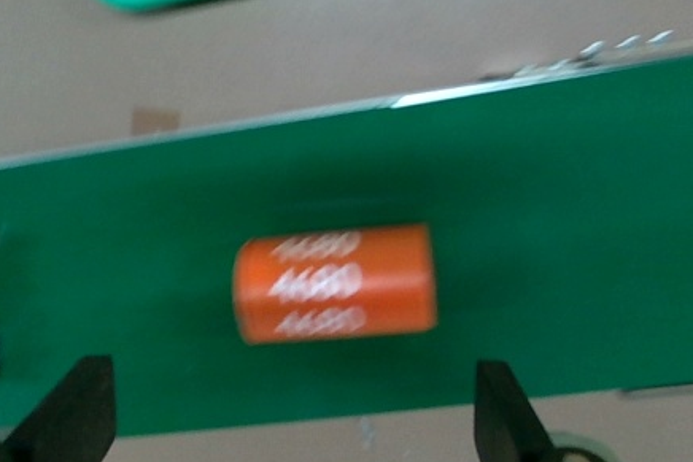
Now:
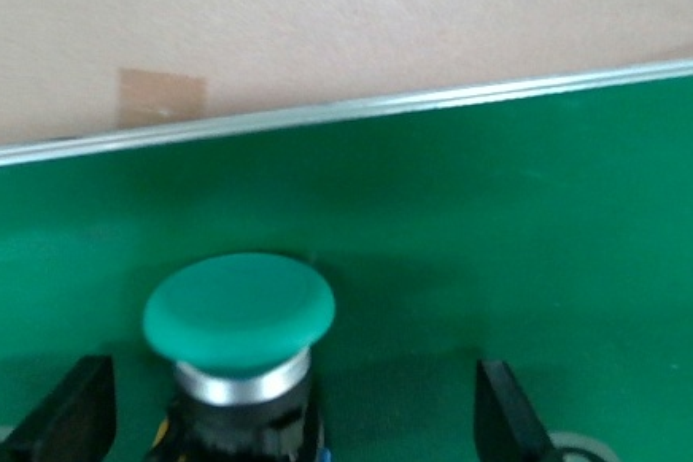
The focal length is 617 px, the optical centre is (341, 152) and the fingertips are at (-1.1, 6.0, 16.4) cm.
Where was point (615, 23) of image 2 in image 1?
[413, 71]
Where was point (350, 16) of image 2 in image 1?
[259, 73]
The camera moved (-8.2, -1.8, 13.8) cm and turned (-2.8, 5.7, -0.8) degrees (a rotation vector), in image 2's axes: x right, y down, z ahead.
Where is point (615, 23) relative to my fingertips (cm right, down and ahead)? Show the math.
In image 1: (413, 71)
Lens distortion: small
Without the rotation = (413, 71) rotated by (2.8, -5.7, 0.8) degrees = (353, 41)
Shift in x = 353 - 615 = -262 px
Pixels from centre = 353 - 341 = 12 px
Depth = (focal length × move right - pixels from centre × move ahead) / shift = (617 × (-8.2) - 12 × 13.8) / (-262) = (-5059.4 - 165.6) / (-262) = -5225 / (-262) = 19.9 cm
Right of the camera = (x - centre x) × depth / focal length = (615 - 341) × 19.9 / 617 = 8.8 cm
Down from the camera = (y - centre y) × depth / focal length = (23 - 152) × 19.9 / 617 = -4.2 cm
Offset = (right, down, depth) - fingertips = (8.8, -4.2, 19.9) - (-1.1, 6.0, 16.4) = (9.9, -10.2, 3.5) cm
Would closing now pinch that exact spot? no
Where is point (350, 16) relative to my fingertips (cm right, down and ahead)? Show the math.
In image 1: (259, 73)
Lens distortion: small
Without the rotation = (259, 73) rotated by (2.8, -5.7, 0.8) degrees = (196, 39)
Shift in x = 196 - 350 = -154 px
Pixels from centre = 196 - 341 = -145 px
Depth = (focal length × move right - pixels from centre × move ahead) / shift = (617 × (-8.2) - (-145) × 13.8) / (-154) = (-5059.4 - (-2001)) / (-154) = -3058.4 / (-154) = 19.9 cm
Right of the camera = (x - centre x) × depth / focal length = (350 - 341) × 19.9 / 617 = 0.3 cm
Down from the camera = (y - centre y) × depth / focal length = (16 - 152) × 19.9 / 617 = -4.4 cm
Offset = (right, down, depth) - fingertips = (0.3, -4.4, 19.9) - (-1.1, 6.0, 16.4) = (1.4, -10.4, 3.5) cm
Would closing now pinch that exact spot? no
